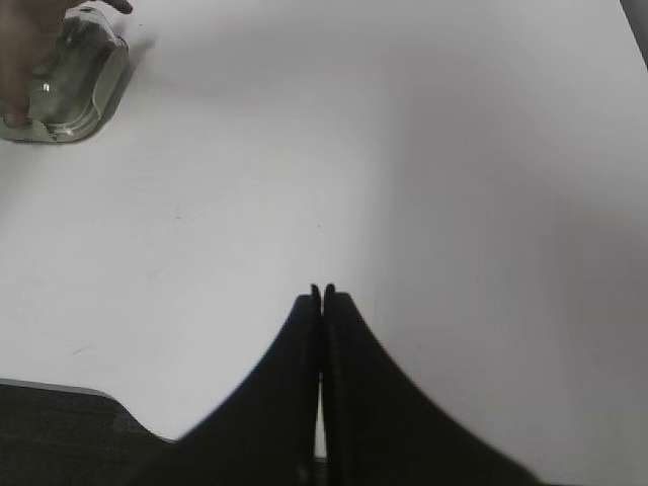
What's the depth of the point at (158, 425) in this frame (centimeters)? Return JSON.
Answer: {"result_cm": 31.3}
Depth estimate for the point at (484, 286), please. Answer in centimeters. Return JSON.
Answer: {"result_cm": 36.7}
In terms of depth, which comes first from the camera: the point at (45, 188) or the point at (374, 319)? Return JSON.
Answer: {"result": "point at (374, 319)"}
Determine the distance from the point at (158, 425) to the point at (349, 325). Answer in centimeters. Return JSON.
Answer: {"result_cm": 26.2}
